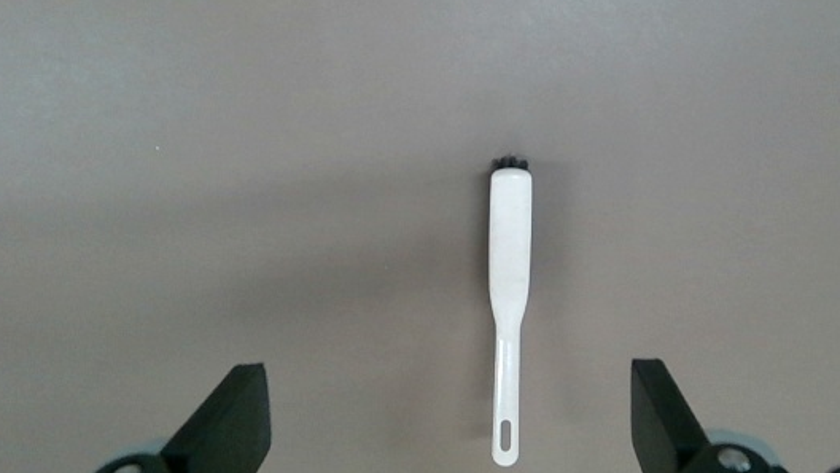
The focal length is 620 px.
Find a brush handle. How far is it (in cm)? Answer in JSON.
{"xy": [506, 351], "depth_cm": 60.3}
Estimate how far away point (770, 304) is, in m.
0.648
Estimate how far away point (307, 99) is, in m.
0.619
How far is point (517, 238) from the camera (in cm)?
59.2
